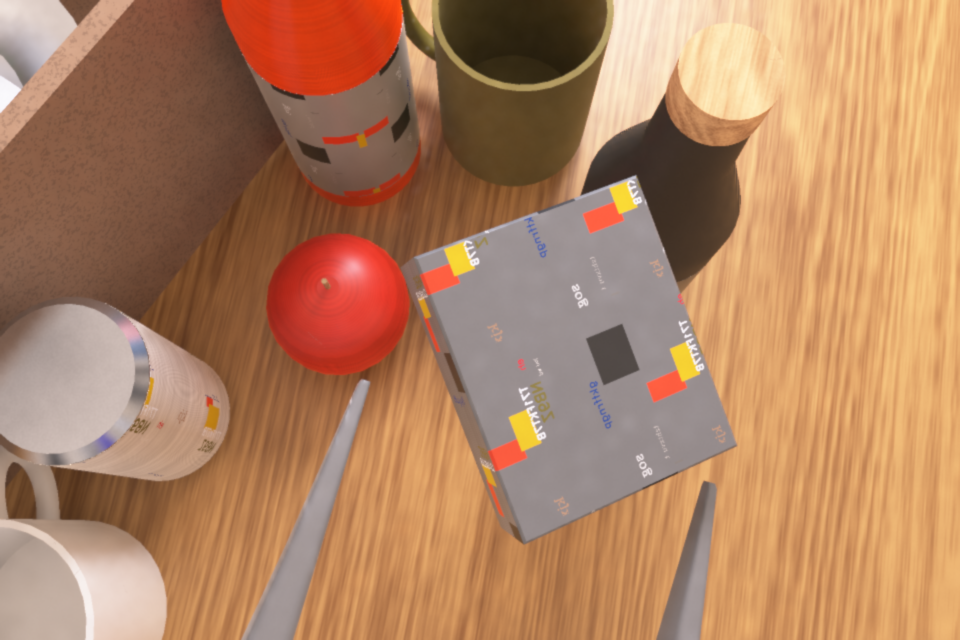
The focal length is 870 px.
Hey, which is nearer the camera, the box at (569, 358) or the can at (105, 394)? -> box
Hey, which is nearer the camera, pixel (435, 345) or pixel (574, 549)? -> pixel (435, 345)
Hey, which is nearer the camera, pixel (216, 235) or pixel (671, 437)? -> pixel (671, 437)
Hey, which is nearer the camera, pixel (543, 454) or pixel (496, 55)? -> pixel (543, 454)
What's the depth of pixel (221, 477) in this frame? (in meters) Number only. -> 0.446
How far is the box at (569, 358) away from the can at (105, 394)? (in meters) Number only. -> 0.193
